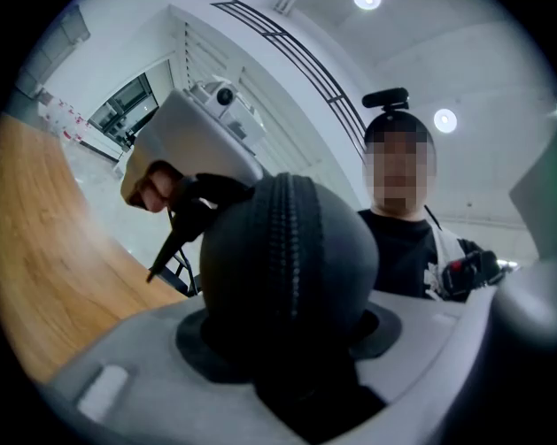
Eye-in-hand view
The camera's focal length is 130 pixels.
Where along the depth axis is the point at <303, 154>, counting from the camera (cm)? 175.9 centimetres
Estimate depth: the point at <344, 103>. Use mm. 1399 millimetres
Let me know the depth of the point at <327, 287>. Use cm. 6.4 centimetres
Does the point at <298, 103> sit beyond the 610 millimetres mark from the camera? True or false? True
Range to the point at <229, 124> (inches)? 4.4 inches
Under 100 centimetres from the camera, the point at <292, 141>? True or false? False
